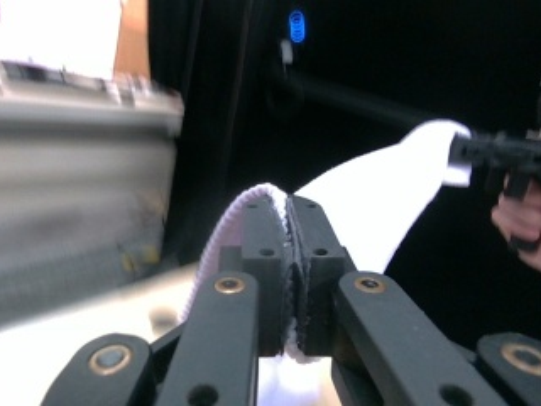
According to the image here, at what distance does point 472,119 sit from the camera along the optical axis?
103.3cm

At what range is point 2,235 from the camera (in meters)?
1.545

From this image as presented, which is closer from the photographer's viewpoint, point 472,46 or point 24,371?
point 24,371

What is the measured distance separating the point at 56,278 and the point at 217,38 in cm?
114.5

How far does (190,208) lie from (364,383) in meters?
1.574

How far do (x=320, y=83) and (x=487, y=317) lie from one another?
84.0cm

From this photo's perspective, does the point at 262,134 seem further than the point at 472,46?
Yes

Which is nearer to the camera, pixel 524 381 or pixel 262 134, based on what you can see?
pixel 524 381

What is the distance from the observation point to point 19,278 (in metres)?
1.373

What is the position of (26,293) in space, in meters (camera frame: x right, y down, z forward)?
(-0.926, 0.343, 1.317)

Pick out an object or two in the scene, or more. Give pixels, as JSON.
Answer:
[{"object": "towel hem", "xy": [244, 197]}]

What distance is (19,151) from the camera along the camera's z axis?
130.3cm

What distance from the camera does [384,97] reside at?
113.9 centimetres

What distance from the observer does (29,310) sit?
1.257m

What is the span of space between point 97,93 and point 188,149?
442 millimetres

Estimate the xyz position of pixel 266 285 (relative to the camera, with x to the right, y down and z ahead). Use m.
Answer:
(-0.001, 0.018, 0.079)

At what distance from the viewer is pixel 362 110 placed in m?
1.163

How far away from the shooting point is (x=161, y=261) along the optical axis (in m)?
1.744
